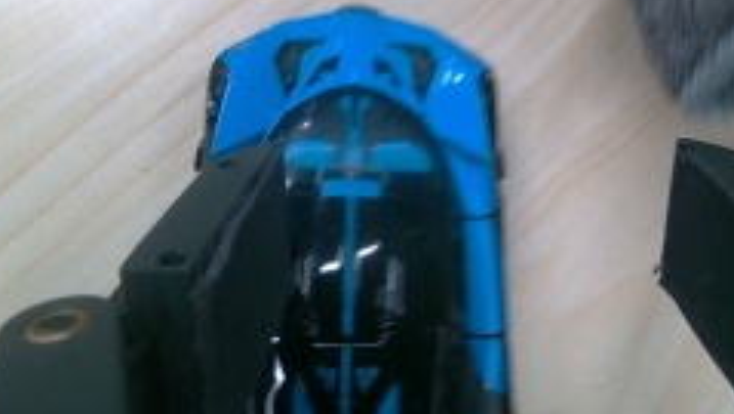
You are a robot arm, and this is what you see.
For this image, determine the depth of pixel (621, 182).
A. 105 millimetres
B. 171 millimetres

B.

Find the distance between pixel (26, 194) and the car at (357, 102).
A. 83 millimetres
B. 161 millimetres
C. 312 millimetres

A.

How far apart are pixel (324, 75) and pixel (302, 323) in real space, point to point?
A. 64 millimetres
B. 179 millimetres
C. 90 millimetres
D. 126 millimetres

A.

For my depth test, please say which of pixel (26, 194) and pixel (502, 332) is the farther object.
A. pixel (502, 332)
B. pixel (26, 194)

B.

Which one's nearer, pixel (302, 323) or the car at (357, 102)?
A. the car at (357, 102)
B. pixel (302, 323)

B.

please estimate depth for pixel (127, 219)
A. 288 millimetres
B. 162 millimetres

B.

